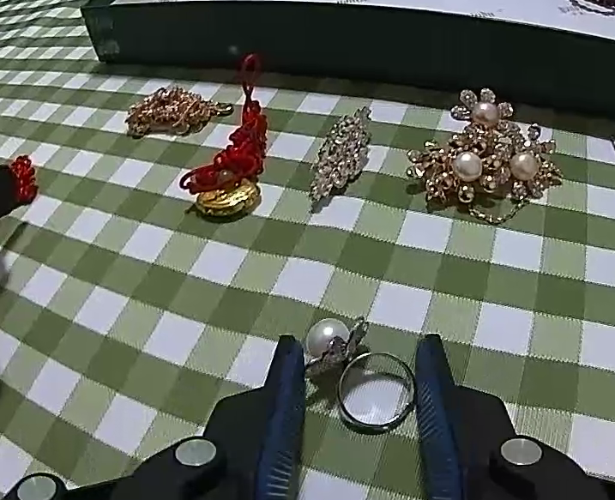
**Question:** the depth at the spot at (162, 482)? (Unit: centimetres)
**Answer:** 7.3 centimetres.

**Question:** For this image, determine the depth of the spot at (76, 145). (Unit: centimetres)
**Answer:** 21.9 centimetres.

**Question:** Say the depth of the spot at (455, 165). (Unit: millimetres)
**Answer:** 160 millimetres.

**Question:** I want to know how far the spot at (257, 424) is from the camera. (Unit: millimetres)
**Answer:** 91 millimetres.

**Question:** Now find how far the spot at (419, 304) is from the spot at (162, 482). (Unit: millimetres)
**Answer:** 90 millimetres.

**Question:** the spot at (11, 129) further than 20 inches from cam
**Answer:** No.

